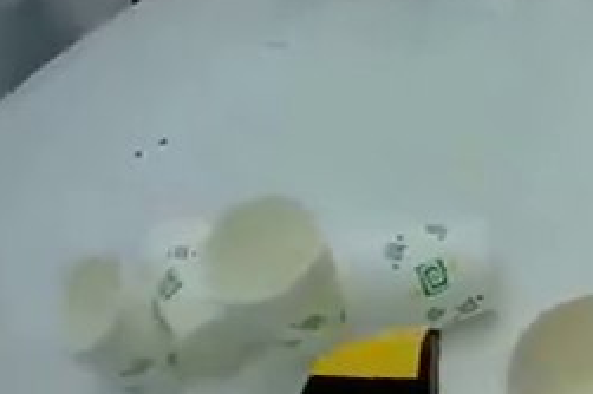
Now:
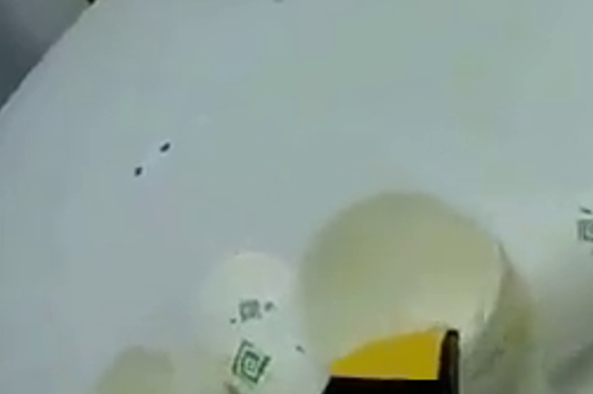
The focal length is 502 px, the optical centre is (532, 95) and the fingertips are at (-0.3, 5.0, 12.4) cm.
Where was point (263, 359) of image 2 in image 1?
[177, 284]
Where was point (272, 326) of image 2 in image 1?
[191, 265]
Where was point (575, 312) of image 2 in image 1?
[369, 305]
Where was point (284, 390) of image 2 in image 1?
[184, 305]
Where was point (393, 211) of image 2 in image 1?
[275, 209]
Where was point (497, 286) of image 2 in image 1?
[315, 266]
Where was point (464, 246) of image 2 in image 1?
[301, 240]
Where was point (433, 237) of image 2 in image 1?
[287, 230]
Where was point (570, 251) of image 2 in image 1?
[376, 263]
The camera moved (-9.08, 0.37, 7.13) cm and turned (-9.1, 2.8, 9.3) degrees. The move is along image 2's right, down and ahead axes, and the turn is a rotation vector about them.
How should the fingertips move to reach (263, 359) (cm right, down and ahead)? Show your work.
Match in image 1: (177, 284)
Lens distortion: too large to triangulate
Estimated depth: about 15.3 cm
Right of the camera: about -10.4 cm
Down from the camera: about 10.2 cm
Offset = (right, down, depth) - fingertips = (-10.4, 10.2, 15.3) - (-0.3, 5.0, 12.4) = (-10.1, 5.2, 2.9) cm
Between the fingers? no
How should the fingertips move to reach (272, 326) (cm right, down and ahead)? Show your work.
Match in image 1: (191, 265)
Lens distortion: too large to triangulate
Estimated depth: about 16.4 cm
Right of the camera: about -10.3 cm
Down from the camera: about 9.2 cm
Offset = (right, down, depth) - fingertips = (-10.3, 9.2, 16.4) - (-0.3, 5.0, 12.4) = (-10.0, 4.2, 4.0) cm
Between the fingers? no
